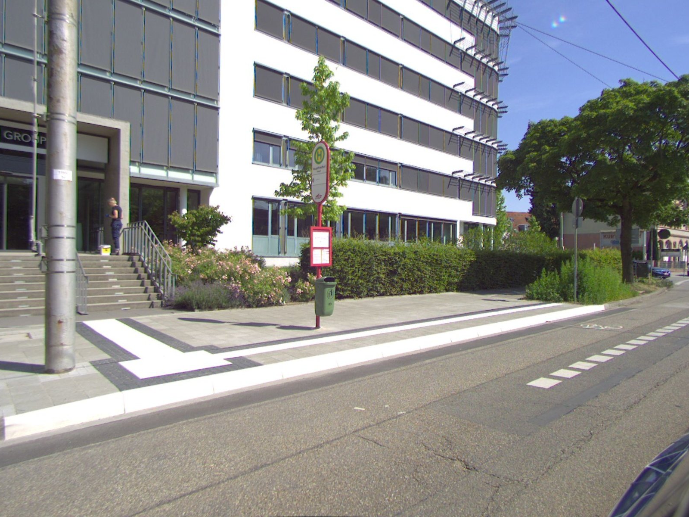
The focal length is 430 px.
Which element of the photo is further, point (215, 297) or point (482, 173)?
point (482, 173)

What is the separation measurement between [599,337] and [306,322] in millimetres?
5777

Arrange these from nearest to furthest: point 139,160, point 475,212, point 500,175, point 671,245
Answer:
point 139,160, point 500,175, point 475,212, point 671,245

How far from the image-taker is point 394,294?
14863mm

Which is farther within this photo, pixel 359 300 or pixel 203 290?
pixel 359 300

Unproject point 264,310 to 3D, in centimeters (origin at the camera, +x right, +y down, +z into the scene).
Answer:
(-195, 121, 1026)

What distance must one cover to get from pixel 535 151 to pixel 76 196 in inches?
811

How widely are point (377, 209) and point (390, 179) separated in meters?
2.51

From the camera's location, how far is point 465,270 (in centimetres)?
1804

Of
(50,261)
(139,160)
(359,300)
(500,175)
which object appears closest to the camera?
(50,261)

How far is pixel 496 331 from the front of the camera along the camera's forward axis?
954 cm

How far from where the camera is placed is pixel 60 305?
30.0ft

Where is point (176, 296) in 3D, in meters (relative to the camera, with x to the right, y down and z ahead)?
(-3.88, 0.84, 9.65)

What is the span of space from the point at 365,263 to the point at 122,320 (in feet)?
25.1

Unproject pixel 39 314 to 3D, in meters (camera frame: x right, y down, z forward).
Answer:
(-6.56, 1.15, 8.78)

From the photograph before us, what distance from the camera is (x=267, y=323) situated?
8601mm

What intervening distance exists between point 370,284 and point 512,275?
31.8ft

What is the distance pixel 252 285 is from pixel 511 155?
1631 cm

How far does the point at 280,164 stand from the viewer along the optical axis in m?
21.2

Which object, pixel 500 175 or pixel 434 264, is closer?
pixel 434 264

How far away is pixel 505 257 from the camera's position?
20.4 meters

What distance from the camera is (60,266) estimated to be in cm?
1041

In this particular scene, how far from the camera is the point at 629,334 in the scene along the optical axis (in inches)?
362
